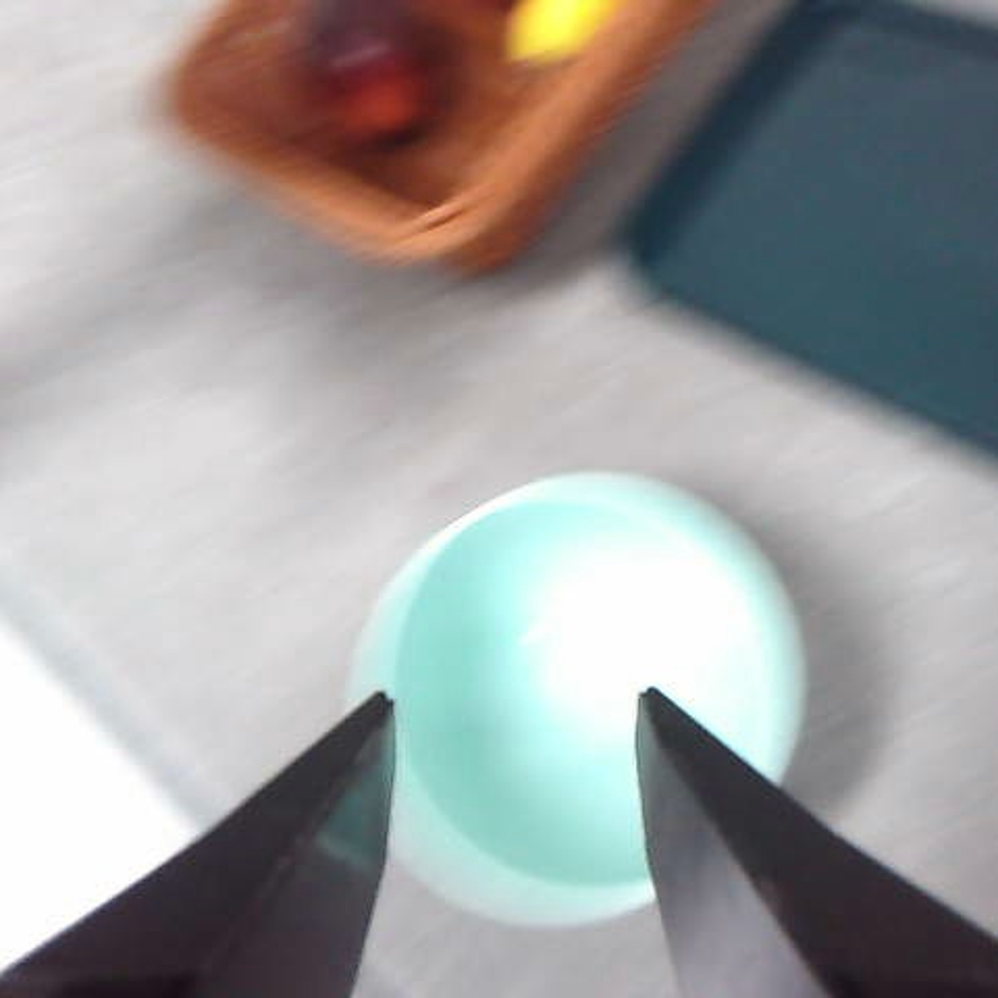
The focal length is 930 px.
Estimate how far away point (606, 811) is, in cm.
29.1
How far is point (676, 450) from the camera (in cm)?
33.2
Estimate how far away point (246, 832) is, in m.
0.086
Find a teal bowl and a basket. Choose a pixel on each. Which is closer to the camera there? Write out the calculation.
Teal bowl: pixel (581, 689), depth ≈ 31.2 cm
Basket: pixel (431, 107), depth ≈ 41.3 cm
Compare the depths: 31.2 < 41.3
Answer: teal bowl
